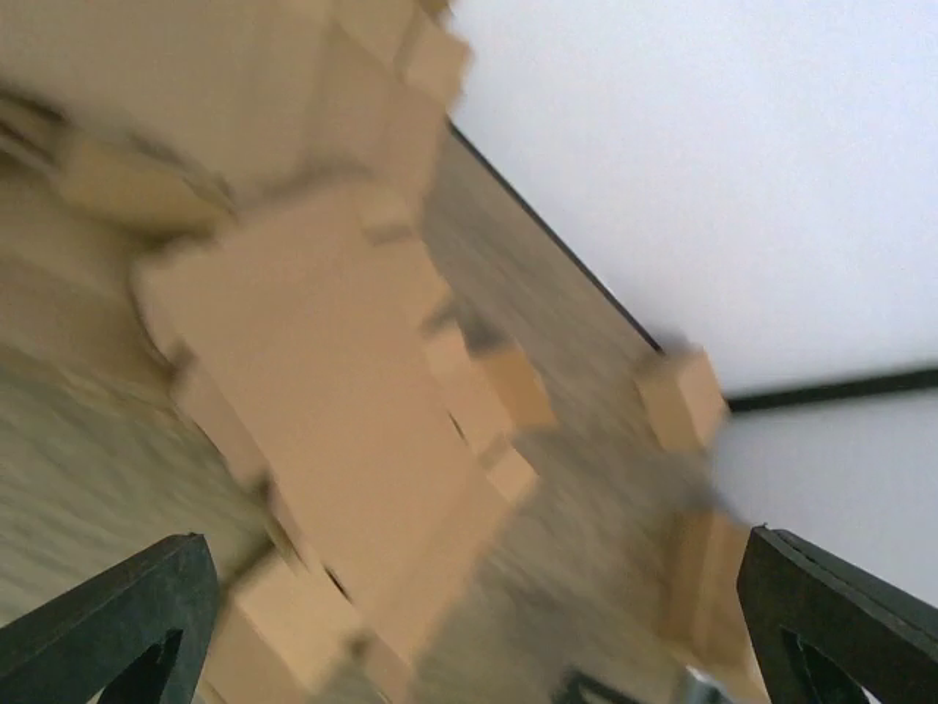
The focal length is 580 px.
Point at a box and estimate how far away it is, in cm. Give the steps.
Location: (679, 387)
Edges: (667, 357), (701, 449)
Span in pixels = √((701 − 667)² + (449 − 357)²) = 98 px
Real span ≈ 13.0 cm
Distance = focal length × real span / span in pixels = 580 × 13.0 / 98 = 76.9 cm
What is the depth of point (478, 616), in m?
0.497
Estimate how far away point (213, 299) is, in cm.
34.6
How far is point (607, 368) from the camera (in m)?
0.730
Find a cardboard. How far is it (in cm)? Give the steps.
Location: (200, 402)
Edges: (180, 372), (256, 486)
Span in pixels = √((256 − 180)² + (486 − 372)²) = 137 px
Real span ≈ 7.8 cm
Distance = focal length × real span / span in pixels = 580 × 7.8 / 137 = 33.0 cm
